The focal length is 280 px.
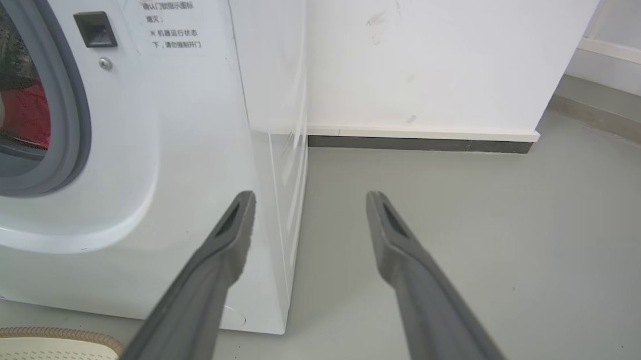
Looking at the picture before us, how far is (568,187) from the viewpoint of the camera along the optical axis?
78.6 centimetres

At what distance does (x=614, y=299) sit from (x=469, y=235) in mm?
281

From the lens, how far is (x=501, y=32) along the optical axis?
0.680 metres

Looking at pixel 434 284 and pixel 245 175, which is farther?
pixel 245 175

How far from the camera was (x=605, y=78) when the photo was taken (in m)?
1.116

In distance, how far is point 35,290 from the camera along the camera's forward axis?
42.4 centimetres

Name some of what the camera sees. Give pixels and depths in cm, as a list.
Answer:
- white wall (428, 49): 71.7 cm
- grey gasket (76, 94): 21.2 cm

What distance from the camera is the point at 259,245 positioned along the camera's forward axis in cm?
29.8

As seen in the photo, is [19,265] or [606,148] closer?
[19,265]

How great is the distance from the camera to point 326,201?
0.741 meters

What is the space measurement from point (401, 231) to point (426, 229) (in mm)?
629

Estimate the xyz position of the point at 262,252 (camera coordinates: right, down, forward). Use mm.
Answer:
(-64, 80, 306)

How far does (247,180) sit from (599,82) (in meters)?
1.546

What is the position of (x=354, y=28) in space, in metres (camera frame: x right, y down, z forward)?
(0.084, -0.374, 0.697)

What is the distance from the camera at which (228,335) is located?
0.481 m

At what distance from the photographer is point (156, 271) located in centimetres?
34.6

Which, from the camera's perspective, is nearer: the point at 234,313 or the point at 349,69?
the point at 234,313

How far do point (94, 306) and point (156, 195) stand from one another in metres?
0.364
